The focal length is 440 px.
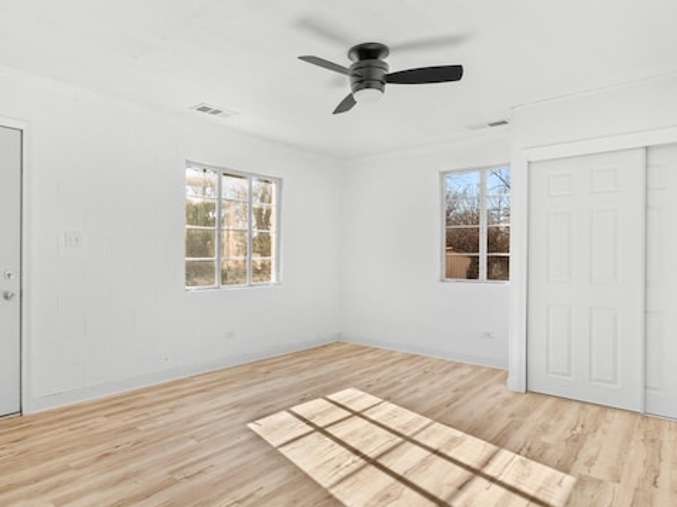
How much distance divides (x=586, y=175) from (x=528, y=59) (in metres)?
1.36

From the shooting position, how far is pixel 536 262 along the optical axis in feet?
14.8

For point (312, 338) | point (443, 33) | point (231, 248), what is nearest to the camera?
point (443, 33)

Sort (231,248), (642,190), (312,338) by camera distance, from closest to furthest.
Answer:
(642,190) < (231,248) < (312,338)

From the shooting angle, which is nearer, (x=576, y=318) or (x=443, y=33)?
(x=443, y=33)

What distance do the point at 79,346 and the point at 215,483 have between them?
2080 millimetres

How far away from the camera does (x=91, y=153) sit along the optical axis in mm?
3869

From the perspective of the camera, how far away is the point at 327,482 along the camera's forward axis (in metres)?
2.59

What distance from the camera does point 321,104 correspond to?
14.3 feet

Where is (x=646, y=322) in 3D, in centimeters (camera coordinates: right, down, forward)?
(258, 59, 404)

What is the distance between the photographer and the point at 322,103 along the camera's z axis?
170 inches

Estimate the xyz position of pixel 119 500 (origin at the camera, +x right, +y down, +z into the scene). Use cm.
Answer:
(-118, 133, 227)

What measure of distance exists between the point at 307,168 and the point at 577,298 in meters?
3.65

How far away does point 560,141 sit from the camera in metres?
4.34

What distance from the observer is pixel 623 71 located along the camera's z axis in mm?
3786

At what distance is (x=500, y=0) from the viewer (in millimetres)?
2698

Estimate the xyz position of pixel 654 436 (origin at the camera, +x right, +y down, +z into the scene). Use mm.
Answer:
(2306, 1350, 3504)

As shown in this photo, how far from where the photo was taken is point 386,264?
250 inches

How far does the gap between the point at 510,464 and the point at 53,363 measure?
359cm

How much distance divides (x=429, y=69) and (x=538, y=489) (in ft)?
8.75

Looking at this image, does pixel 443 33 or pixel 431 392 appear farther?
pixel 431 392

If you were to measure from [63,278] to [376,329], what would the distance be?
412cm

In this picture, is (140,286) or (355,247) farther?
(355,247)
